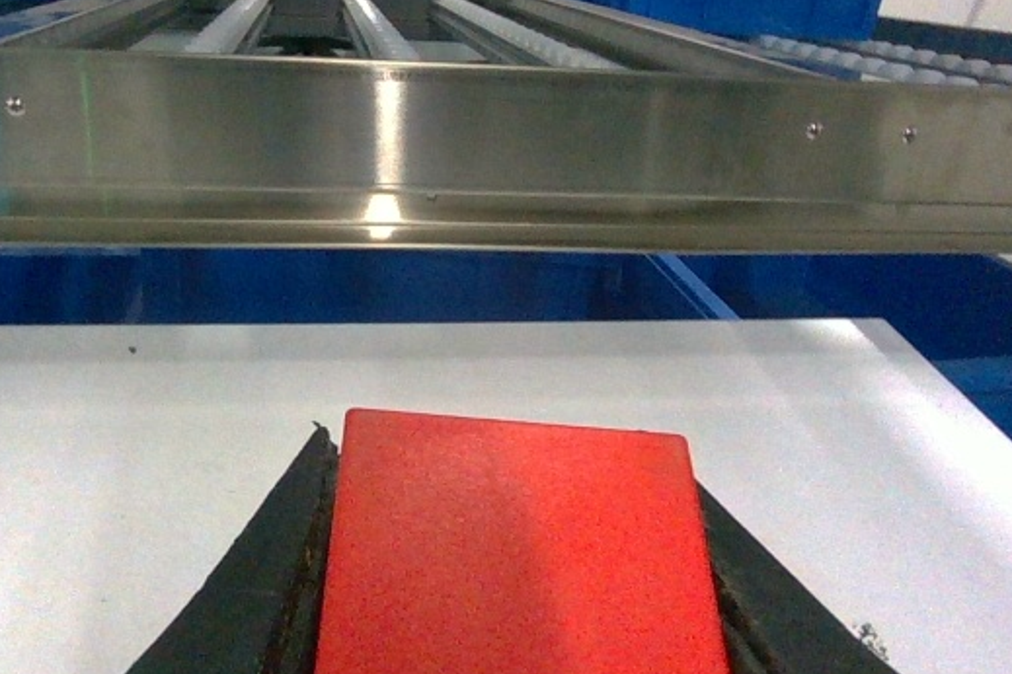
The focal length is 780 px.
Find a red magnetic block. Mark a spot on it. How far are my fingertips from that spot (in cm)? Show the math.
Where the fingertips would meet: at (478, 456), depth ≈ 10.1 cm
Red magnetic block: at (513, 585), depth ≈ 7.1 cm
Forward = object depth - fingertip depth = 7.1 - 10.1 = -3.0 cm
Right of the fingertips ≈ 0.1 cm
Down from the fingertips ≈ 0.5 cm
Distance = √(forward² + right² + down²) = √((-3.0)² + 0.1² + 0.5²) = 3.0 cm
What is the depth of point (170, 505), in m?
0.370
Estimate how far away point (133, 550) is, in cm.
34.8
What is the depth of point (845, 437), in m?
0.451
